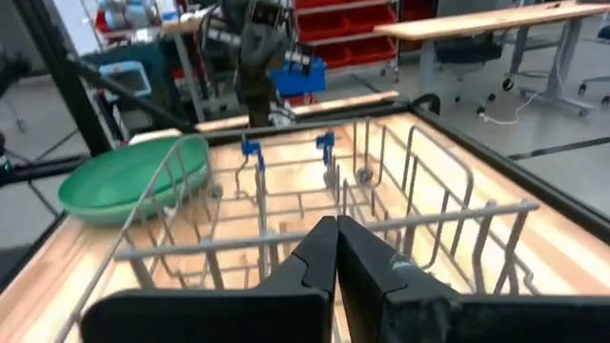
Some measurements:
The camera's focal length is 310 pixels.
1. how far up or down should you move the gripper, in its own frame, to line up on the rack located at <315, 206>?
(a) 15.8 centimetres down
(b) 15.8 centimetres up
(a)
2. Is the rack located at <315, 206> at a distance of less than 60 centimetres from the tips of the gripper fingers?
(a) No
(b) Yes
(b)
